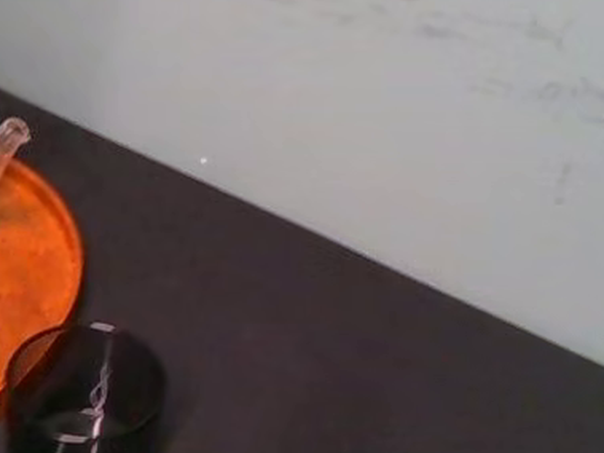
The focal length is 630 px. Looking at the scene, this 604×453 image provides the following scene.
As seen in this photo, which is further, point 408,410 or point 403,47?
point 403,47

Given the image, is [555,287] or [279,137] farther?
[279,137]

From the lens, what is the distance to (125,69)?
0.533 meters

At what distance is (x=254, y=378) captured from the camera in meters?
0.349

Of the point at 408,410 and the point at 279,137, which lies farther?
the point at 279,137

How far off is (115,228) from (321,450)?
8.61 inches

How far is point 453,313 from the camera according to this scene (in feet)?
1.508

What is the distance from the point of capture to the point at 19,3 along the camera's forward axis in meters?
0.552

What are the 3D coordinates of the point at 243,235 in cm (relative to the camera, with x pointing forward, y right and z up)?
(47.5, -4.5, -0.7)

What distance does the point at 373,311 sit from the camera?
0.436 m

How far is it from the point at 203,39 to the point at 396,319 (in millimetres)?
258

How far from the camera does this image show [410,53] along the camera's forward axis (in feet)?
1.443

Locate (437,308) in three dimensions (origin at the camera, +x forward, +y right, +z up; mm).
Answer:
(458, 96, -59)

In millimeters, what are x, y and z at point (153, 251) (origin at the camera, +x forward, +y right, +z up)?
(426, -102, -17)

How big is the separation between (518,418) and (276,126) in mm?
270

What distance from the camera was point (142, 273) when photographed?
402mm

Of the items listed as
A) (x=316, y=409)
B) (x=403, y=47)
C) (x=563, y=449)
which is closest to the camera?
(x=316, y=409)

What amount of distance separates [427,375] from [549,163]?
160mm

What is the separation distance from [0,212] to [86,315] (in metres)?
0.115

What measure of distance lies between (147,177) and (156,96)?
0.233 ft

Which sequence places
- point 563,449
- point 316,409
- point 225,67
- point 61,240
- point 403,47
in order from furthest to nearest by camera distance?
1. point 225,67
2. point 403,47
3. point 61,240
4. point 563,449
5. point 316,409

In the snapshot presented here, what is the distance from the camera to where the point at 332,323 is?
412mm

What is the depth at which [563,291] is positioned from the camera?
460mm
